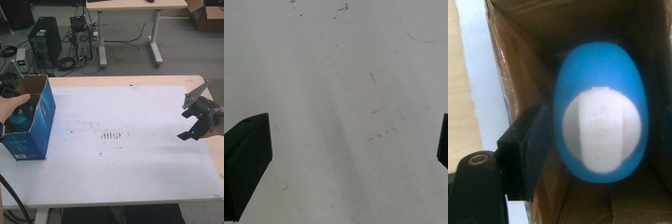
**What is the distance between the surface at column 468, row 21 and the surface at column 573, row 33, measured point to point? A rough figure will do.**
roughly 205 millimetres

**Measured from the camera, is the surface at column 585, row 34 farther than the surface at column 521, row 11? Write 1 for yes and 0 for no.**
1

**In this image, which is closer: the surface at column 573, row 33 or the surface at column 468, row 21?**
the surface at column 573, row 33

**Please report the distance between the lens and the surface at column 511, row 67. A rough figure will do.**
roughly 131 millimetres

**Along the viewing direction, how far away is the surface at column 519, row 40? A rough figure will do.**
roughly 149 millimetres

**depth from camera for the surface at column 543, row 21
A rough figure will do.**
roughly 153 millimetres

